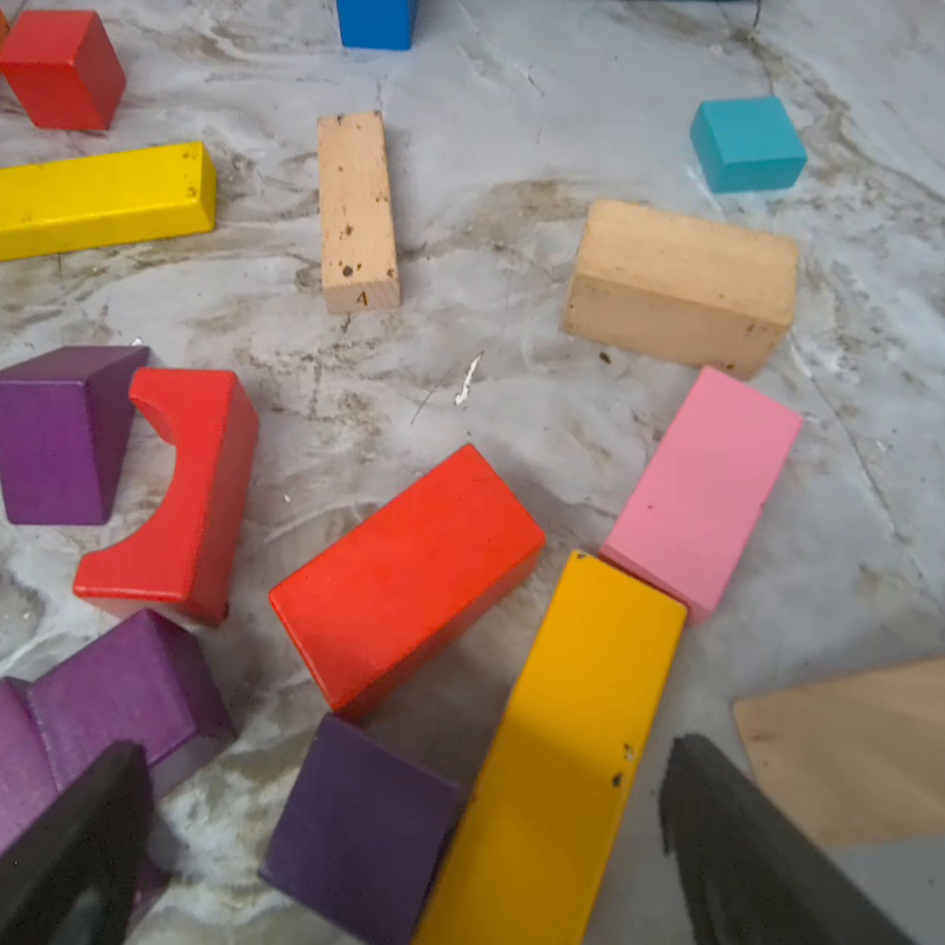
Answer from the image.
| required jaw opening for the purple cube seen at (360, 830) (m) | 0.031 |
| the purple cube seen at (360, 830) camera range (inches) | 4.9 |
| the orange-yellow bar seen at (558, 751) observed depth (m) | 0.142 |
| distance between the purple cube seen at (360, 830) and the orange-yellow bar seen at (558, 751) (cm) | 4.6 |
